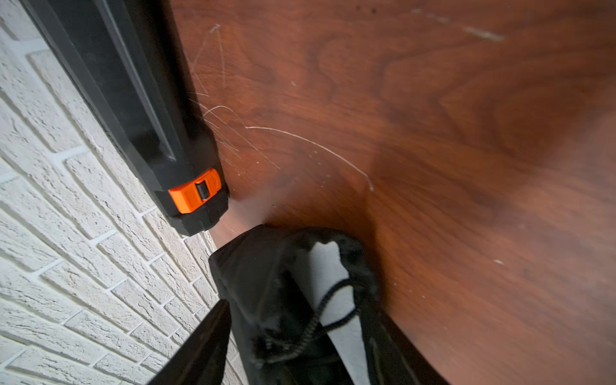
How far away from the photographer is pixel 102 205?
16.72 inches

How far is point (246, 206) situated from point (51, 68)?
0.342 metres

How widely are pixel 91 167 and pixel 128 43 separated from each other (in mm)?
365

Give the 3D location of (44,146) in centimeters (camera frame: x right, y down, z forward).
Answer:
(-39.4, -6.1, 33.4)

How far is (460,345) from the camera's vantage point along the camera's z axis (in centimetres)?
12.9

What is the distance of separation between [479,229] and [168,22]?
0.819 feet

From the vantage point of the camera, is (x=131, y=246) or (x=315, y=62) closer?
(x=315, y=62)

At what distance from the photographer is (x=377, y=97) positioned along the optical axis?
90mm

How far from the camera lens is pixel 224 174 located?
0.264 meters

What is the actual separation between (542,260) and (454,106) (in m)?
0.062

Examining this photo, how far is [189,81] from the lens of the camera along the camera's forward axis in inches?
8.09

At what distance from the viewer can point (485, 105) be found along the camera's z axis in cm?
6.8

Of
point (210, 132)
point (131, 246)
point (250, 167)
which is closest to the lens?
point (250, 167)

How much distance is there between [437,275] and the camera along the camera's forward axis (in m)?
0.115

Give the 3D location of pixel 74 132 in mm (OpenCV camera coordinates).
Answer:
(-365, -85, 352)

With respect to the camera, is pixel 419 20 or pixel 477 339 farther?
pixel 477 339

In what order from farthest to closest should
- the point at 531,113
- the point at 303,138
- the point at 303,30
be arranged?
the point at 303,138 > the point at 303,30 > the point at 531,113

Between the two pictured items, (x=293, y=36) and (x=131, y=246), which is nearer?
(x=293, y=36)

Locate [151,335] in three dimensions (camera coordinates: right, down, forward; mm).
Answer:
(-447, 420, 660)

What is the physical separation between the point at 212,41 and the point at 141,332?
788mm

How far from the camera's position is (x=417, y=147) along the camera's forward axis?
8.9 cm

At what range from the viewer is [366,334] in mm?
81

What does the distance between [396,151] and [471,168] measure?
28 millimetres
